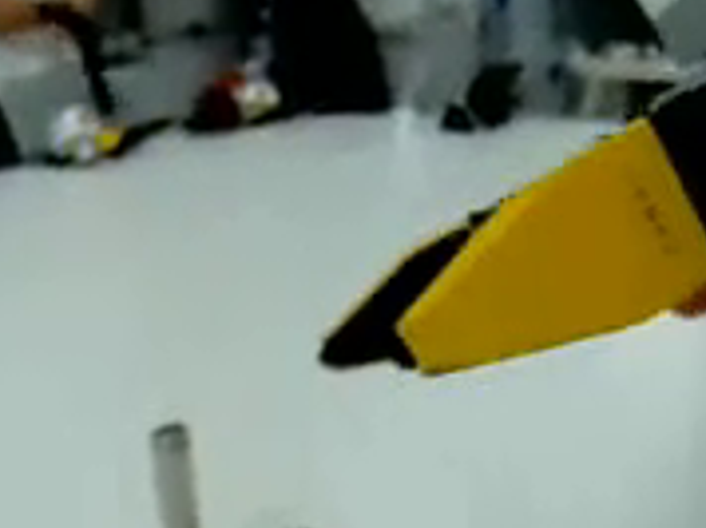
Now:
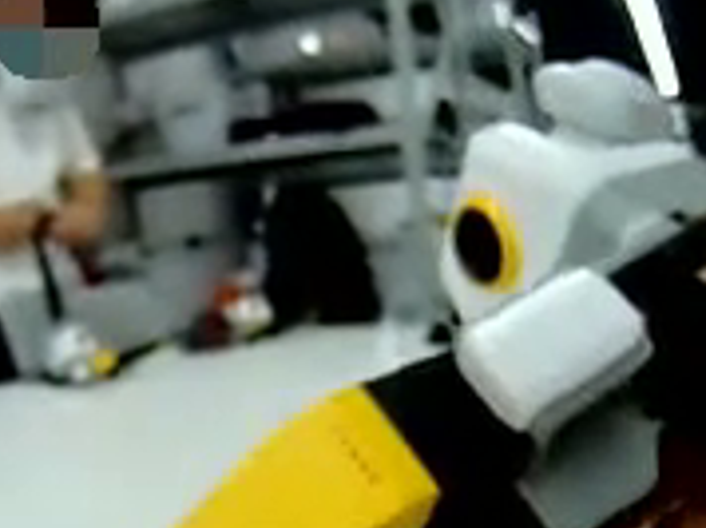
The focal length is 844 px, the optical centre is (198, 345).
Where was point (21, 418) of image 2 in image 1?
[24, 200]
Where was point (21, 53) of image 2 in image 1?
out of view
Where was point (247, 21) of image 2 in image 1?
out of view
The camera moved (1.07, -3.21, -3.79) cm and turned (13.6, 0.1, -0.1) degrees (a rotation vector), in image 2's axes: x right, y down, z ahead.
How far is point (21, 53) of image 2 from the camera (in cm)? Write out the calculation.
Match in image 1: out of view, so can't triangulate
Depth by eye ≈ 152.5 cm
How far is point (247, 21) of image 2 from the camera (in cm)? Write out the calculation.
Match in image 1: out of view, so can't triangulate
Depth by eye ≈ 287.2 cm
